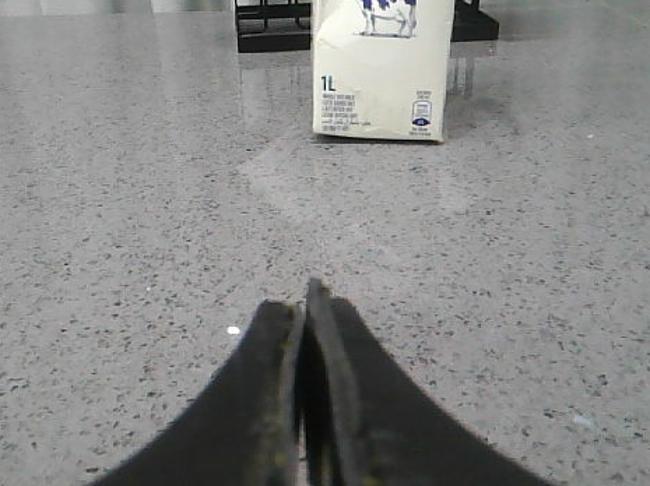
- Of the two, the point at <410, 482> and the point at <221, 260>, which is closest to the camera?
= point at <410, 482>
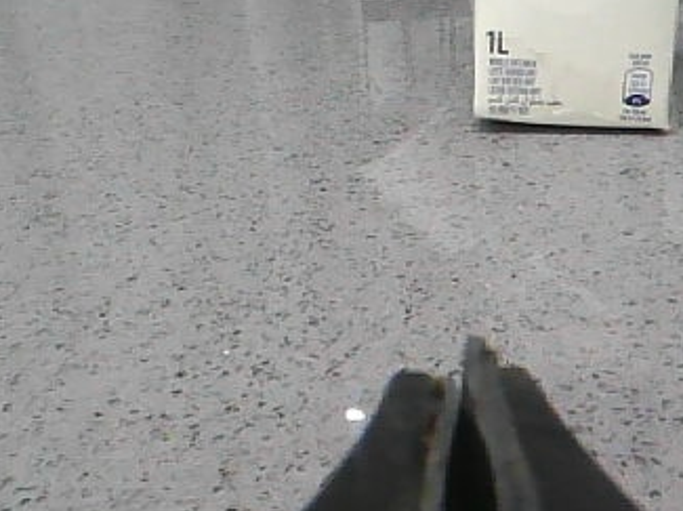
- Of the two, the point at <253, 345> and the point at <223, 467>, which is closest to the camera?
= point at <223, 467>
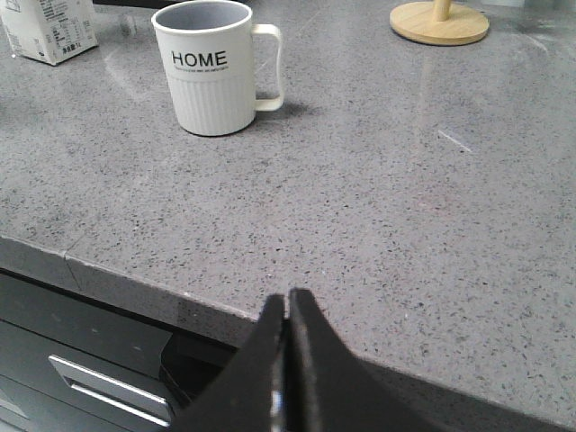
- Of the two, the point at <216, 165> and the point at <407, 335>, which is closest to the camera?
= point at <407, 335>
